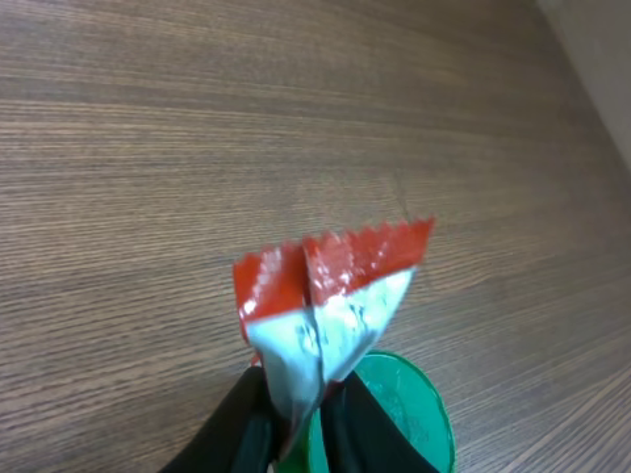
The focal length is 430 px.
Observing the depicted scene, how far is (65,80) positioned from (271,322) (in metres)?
0.219

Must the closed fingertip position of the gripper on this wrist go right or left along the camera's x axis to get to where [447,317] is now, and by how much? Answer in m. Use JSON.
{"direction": "right", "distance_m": 0.098}

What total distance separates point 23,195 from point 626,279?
563mm

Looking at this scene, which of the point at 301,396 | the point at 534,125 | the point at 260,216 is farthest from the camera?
the point at 534,125

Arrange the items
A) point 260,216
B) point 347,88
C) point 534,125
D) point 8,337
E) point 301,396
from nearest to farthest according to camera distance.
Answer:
point 301,396 → point 8,337 → point 260,216 → point 347,88 → point 534,125

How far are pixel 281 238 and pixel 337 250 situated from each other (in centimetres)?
18.1

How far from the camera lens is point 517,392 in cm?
31.9

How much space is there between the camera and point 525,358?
1.108 ft

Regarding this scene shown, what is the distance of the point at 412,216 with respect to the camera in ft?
1.078

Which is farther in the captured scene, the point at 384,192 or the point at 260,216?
the point at 384,192

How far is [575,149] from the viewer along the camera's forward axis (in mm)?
536

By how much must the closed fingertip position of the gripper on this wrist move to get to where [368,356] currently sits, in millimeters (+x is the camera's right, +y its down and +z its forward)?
(23, 10, 62)

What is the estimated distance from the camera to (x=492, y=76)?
1.612 ft

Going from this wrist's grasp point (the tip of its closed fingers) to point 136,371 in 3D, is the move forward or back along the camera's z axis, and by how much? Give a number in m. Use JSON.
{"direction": "forward", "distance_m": 0.096}

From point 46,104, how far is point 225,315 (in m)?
0.142

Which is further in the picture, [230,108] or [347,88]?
[347,88]

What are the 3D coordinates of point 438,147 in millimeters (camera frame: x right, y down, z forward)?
(109, -79, 382)

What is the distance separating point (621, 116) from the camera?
0.609 m

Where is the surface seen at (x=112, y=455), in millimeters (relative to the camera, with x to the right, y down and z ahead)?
(-85, 92, 175)

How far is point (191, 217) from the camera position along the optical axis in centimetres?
23.3

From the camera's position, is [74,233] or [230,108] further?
[230,108]

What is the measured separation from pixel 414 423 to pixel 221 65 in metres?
0.245

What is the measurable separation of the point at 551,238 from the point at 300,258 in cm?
42.1

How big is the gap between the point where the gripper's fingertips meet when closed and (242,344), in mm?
133

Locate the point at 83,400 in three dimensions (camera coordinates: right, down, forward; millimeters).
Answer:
(-98, 69, 176)

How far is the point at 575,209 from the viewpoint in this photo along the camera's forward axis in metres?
0.476

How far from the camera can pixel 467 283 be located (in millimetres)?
335
